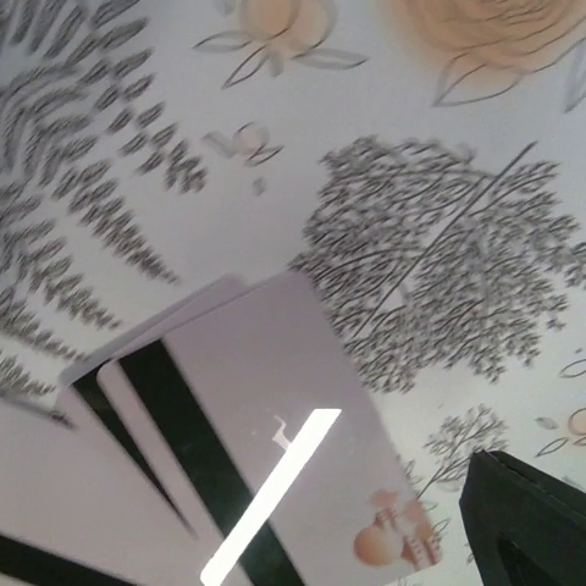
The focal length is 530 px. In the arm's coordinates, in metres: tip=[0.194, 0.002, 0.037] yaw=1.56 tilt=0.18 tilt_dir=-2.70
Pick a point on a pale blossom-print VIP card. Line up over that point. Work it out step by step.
Pale blossom-print VIP card: pixel (245, 375)
Where the gripper would land: (239, 404)
Offset right in the image: about 0.001 m
Offset up in the image: about 0.008 m
Image right, in the arm's axes = (cos(yaw), sin(yaw)) = (cos(1.56), sin(1.56)) = (0.011, 1.000)
Image up, in the arm's axes = (-sin(yaw), cos(yaw)) = (-1.000, 0.011)
Move = offset right * image right + offset up * image up = 0.001 * (0.011, 1.000) + 0.008 * (-1.000, 0.011) = (-0.008, 0.001) m
Goal = tip + move = (0.194, 0.002) + (-0.008, 0.001) = (0.186, 0.003) m
Distance to move = sqrt((-0.008)^2 + 0.001^2) = 0.008 m
Lined up to begin with (within 0.02 m)? 0.008 < 0.02, so yes
